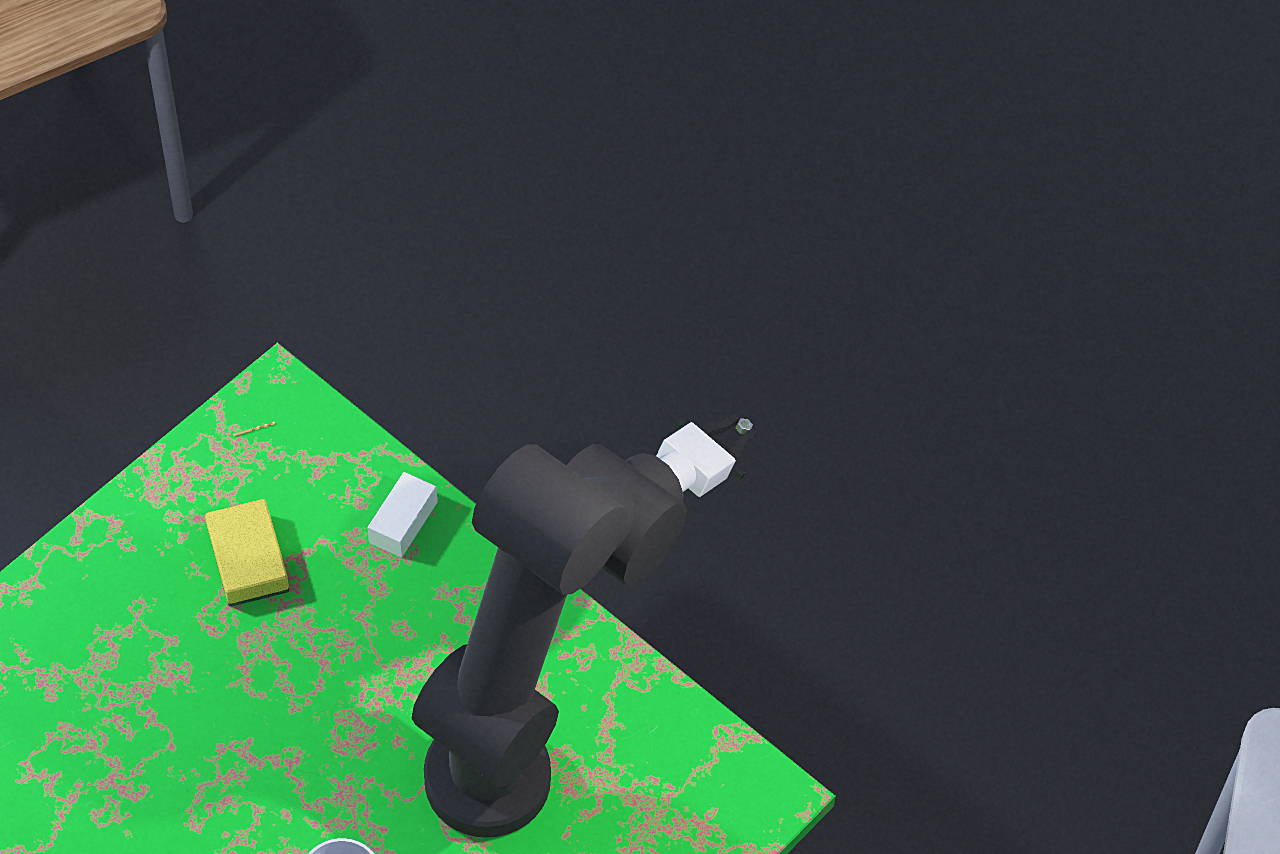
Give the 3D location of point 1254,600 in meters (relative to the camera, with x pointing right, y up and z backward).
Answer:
(0.860, -0.243, -4.191)

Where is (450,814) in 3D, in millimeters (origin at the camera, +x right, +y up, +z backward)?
(-207, -422, -3265)

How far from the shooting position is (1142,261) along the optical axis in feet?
14.785

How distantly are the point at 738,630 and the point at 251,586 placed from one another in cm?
93.8

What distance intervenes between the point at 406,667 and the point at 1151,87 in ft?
6.098

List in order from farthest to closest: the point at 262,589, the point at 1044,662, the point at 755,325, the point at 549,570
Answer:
the point at 755,325
the point at 1044,662
the point at 262,589
the point at 549,570

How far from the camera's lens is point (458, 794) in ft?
10.747

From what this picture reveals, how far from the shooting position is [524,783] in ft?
10.777

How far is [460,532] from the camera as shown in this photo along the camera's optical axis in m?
3.498

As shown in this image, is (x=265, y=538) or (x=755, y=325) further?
(x=755, y=325)

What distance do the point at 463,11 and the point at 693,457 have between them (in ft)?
5.463

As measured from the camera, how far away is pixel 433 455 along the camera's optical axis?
4.286 metres

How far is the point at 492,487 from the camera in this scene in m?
2.979

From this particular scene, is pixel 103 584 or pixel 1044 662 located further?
pixel 1044 662

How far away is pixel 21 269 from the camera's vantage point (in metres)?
4.445

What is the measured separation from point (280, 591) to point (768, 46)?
1.620 metres

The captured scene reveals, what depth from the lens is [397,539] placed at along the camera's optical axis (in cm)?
344.8
